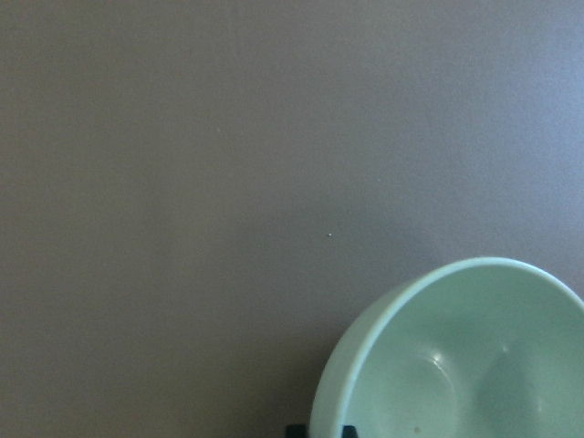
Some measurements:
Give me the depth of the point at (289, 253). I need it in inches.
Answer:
7.3 in
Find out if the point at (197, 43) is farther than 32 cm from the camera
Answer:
No
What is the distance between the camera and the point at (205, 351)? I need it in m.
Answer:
0.170 m
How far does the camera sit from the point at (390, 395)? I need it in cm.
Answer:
18.4 cm
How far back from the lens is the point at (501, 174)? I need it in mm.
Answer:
223 mm
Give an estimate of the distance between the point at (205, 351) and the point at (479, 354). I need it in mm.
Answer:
118 mm
